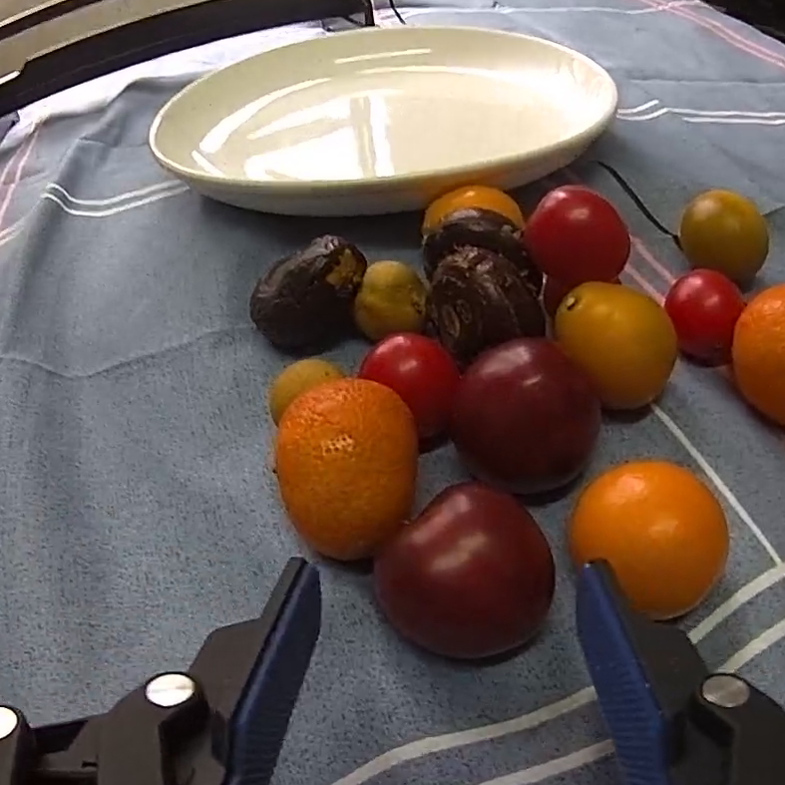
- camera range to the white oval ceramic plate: 0.33 metres
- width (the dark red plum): 0.04 metres
